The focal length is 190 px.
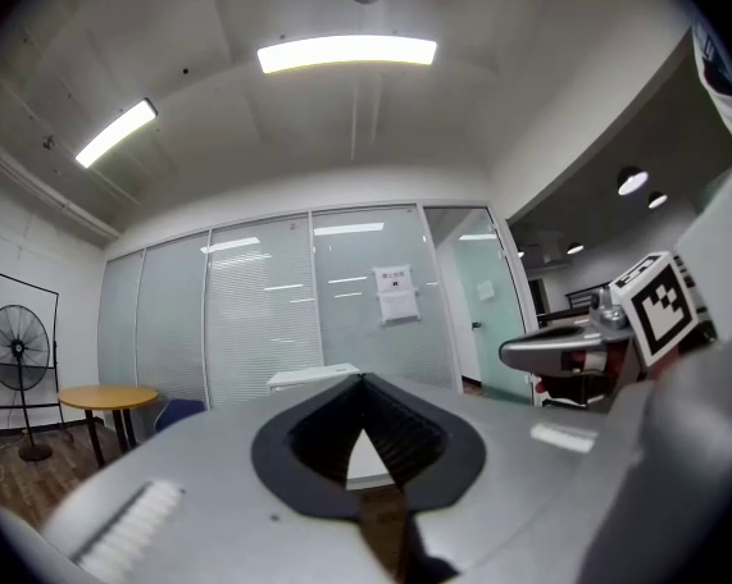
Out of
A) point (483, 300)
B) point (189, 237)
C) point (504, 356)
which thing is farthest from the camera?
point (483, 300)

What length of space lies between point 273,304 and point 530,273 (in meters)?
3.33

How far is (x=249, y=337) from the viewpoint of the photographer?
1424 mm

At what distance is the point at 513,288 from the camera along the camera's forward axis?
175.1cm

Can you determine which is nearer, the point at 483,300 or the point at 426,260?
the point at 426,260

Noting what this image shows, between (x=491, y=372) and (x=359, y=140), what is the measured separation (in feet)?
10.75

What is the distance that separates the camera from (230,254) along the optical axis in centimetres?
156.0

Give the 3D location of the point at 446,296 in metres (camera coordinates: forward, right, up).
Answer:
(1.637, 0.708, -0.043)

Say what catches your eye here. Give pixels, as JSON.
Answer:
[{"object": "toaster oven", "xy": [314, 378]}]

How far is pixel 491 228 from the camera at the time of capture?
1.93m

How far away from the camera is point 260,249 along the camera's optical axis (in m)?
1.59

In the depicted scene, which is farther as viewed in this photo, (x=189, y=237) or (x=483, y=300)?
(x=483, y=300)

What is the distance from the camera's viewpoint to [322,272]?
1591 millimetres

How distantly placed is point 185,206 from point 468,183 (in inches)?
133.45

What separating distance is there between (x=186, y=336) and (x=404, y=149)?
3.08 m

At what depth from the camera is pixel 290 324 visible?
58.24 inches

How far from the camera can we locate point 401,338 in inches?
60.23

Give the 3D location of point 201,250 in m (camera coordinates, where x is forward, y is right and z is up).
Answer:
(1.544, -1.662, 0.412)
